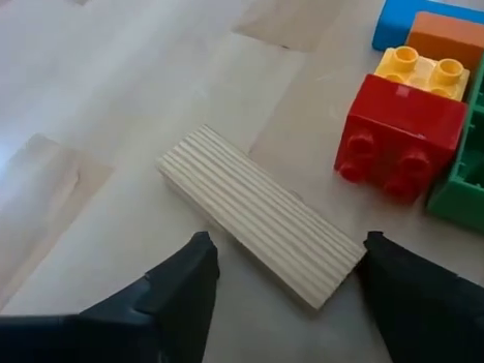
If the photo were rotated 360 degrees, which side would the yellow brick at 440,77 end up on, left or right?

Right

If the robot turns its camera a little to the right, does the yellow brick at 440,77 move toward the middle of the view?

Yes

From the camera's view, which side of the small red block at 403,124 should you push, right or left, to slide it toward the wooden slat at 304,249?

Right

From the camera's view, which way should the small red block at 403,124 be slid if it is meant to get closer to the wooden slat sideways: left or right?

Left

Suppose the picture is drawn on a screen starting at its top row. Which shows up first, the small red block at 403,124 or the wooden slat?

The small red block

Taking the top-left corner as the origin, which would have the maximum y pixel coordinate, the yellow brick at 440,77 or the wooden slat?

The wooden slat

